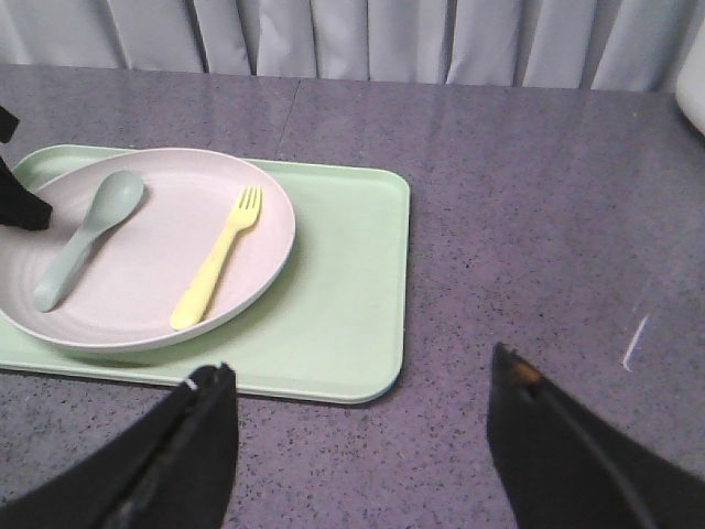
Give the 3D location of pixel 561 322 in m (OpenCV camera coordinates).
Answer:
(0.155, 0.052, 0.399)

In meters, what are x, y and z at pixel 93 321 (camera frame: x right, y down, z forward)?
(-0.183, 0.050, 0.391)

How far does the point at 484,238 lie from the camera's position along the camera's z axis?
18.52 inches

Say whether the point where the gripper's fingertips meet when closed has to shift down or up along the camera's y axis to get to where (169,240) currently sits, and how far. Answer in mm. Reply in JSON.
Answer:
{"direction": "up", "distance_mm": 41}

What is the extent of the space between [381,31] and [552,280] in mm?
396

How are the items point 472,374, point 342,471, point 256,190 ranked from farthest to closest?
point 256,190, point 472,374, point 342,471

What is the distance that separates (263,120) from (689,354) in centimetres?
47.1

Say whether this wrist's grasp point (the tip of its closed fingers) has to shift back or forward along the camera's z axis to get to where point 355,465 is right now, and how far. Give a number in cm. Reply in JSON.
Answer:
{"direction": "forward", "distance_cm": 19.7}

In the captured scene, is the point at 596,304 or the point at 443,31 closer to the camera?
the point at 596,304

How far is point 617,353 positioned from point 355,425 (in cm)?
19.0

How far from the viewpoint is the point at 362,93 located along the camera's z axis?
0.685m

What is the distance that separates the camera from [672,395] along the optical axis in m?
0.352

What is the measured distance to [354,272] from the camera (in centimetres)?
43.3

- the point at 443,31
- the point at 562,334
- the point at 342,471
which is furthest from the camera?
the point at 443,31

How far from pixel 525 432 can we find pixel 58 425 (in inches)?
12.71

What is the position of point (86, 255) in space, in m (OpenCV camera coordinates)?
(-0.213, 0.003, 0.444)

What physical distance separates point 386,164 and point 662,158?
29.1 centimetres

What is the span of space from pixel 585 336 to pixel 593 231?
0.128 metres

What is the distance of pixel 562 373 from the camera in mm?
365

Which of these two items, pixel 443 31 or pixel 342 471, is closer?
pixel 342 471

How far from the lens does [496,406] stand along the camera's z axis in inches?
4.32

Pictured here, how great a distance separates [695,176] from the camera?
0.546 metres

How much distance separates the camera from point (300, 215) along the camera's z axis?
0.489 meters

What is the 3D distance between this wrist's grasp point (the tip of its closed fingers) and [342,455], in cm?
22.0

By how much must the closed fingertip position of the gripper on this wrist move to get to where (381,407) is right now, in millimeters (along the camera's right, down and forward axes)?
(18, 66, 226)

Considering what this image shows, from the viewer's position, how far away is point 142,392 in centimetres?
34.9

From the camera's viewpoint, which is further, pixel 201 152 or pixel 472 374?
pixel 201 152
